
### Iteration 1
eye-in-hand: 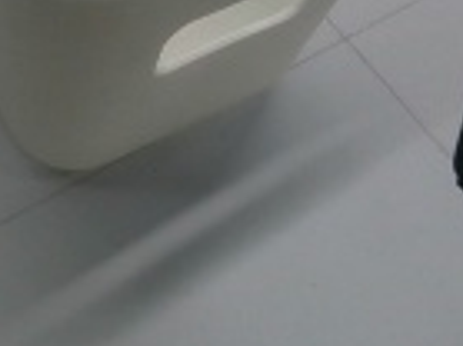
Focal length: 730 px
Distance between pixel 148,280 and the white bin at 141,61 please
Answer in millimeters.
71
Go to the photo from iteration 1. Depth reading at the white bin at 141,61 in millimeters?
143
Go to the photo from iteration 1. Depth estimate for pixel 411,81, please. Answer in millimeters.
238

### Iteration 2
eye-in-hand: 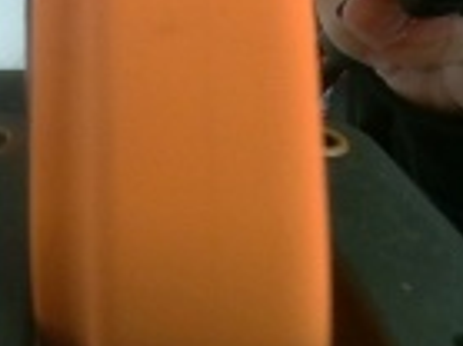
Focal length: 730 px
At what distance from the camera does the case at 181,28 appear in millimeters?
56
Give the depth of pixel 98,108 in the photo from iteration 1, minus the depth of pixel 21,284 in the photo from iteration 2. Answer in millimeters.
95
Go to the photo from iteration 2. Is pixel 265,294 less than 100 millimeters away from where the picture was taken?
Yes
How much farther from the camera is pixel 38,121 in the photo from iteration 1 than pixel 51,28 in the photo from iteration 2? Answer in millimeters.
109
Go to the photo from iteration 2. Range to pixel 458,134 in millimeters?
257
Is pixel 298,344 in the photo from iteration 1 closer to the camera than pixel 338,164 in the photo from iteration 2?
No
